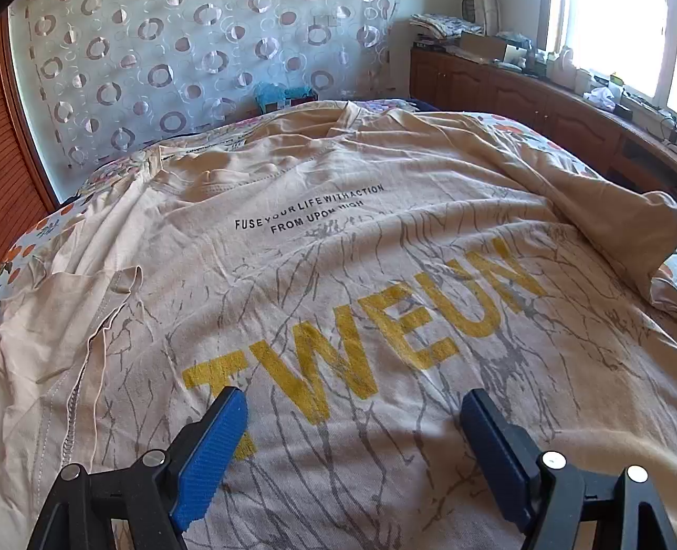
[request] Which one is more distant from the lens: the surface at (604, 467) or the T-shirt near (362, 285)?
[reply] the T-shirt near (362, 285)
[request] How far away does the surface at (183, 221) sit from the point where this was shot?
[reply] 19.6 centimetres
[request] how far is it the surface at (604, 467) to the T-shirt near (362, 285)
[reply] 13.5 centimetres
[request] The surface at (322, 88) and the surface at (193, 515): which of them is farther from the lens?
[reply] the surface at (322, 88)
[request] Compute the norm of the vector from the surface at (568, 401) to the surface at (183, 221).
[reply] 23.5 centimetres
[request] Taking 5 centimetres as the threshold, is the surface at (568, 401) beyond it from the camera?
[reply] yes
